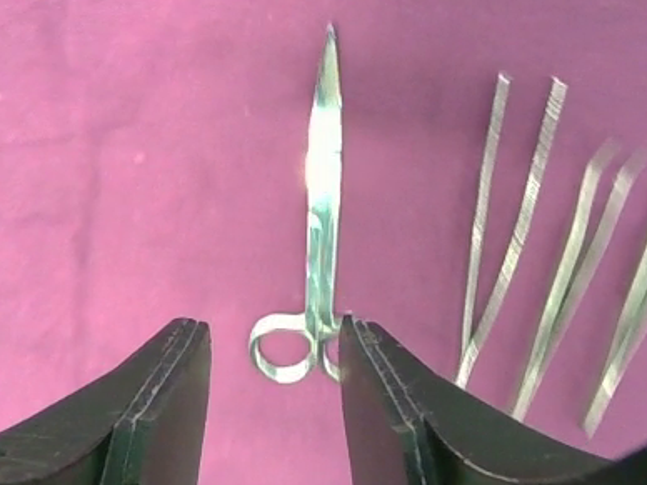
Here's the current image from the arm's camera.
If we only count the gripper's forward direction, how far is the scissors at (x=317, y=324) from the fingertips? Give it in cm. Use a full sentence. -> Counting only the direction the gripper points, the scissors at (x=317, y=324) is ahead of the jaw tips by 5.5 centimeters.
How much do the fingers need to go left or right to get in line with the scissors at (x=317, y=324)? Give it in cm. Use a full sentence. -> The TCP must translate sideways to align with the scissors at (x=317, y=324), by 1.9 centimeters to the right.
